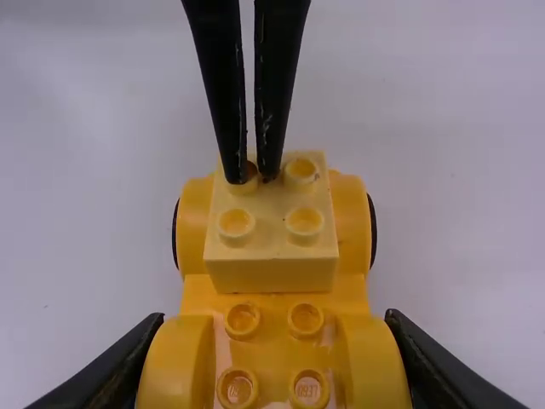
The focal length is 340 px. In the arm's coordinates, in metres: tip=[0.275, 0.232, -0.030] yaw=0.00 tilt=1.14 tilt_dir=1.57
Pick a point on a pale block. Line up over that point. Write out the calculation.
Pale block: at (272, 269)
Where the gripper would land: (276, 331)
Gap right in the image ≈ 0.000 m
Gap up in the image ≈ 0.007 m
Image right, in the arm's axes = (cos(yaw), sin(yaw)) = (cos(0.00), sin(0.00)) = (1.000, 0.000)
Image up, in the arm's axes = (-sin(yaw), cos(yaw)) = (0.000, 1.000)
Move = gap right × image right + gap up × image up = 0.000 × (1.000, 0.000) + 0.007 × (0.000, 1.000) = (0.000, 0.007) m
Goal = tip + move = (0.275, 0.232) + (0.000, 0.007) = (0.275, 0.239) m
Distance to move = √(0.000² + 0.007²) = 0.007 m
Already lined up (within 0.02 m)? 0.007 < 0.02, so yes
